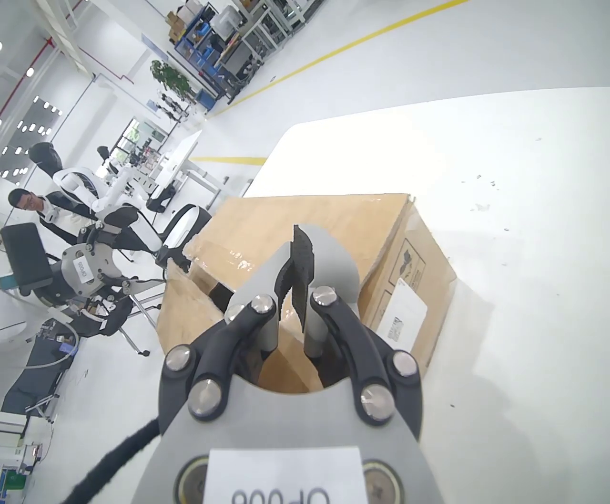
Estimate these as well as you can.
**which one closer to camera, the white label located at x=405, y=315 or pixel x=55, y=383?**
white label located at x=405, y=315

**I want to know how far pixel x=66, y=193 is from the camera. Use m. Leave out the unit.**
1.65

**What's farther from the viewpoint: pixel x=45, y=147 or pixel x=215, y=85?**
pixel x=215, y=85

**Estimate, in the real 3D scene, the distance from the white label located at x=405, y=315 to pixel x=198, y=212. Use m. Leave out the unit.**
2.24

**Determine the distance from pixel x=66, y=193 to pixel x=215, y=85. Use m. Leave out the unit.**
4.94

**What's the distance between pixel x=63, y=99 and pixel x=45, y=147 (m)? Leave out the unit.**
5.94

